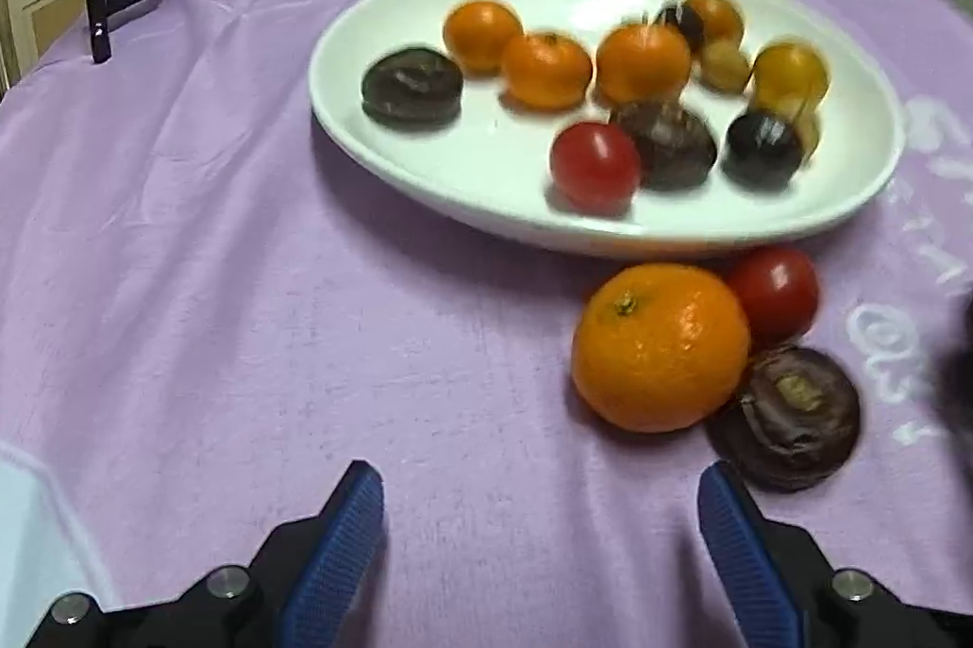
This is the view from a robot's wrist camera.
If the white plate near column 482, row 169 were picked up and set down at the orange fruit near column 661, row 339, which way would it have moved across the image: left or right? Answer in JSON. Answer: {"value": "right"}
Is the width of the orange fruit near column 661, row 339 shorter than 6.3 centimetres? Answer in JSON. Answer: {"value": true}
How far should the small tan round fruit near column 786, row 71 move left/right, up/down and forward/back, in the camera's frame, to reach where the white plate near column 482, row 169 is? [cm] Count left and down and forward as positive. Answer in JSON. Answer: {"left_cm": 12.8, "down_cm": 5.2, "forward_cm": -1.0}
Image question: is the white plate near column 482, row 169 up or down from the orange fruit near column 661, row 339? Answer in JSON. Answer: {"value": "up"}
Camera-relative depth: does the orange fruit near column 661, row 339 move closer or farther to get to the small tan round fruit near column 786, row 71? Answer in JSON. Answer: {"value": "farther"}
